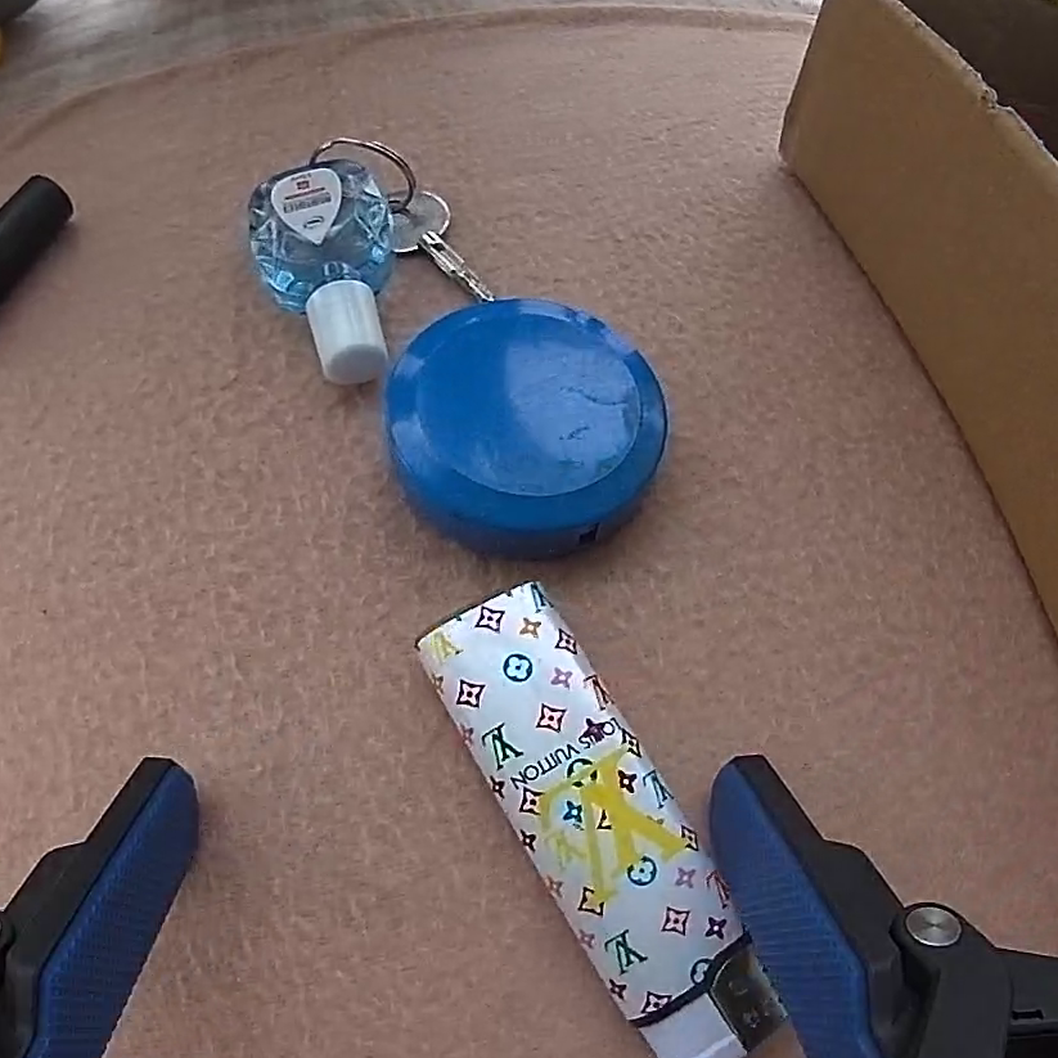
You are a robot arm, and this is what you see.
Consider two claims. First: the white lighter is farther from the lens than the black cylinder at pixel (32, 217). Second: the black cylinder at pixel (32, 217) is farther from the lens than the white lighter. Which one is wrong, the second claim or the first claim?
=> The first claim
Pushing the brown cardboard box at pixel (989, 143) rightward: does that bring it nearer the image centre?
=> No
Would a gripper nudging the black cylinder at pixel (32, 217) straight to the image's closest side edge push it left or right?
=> Left
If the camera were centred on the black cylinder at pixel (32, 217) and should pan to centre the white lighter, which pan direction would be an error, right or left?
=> Left
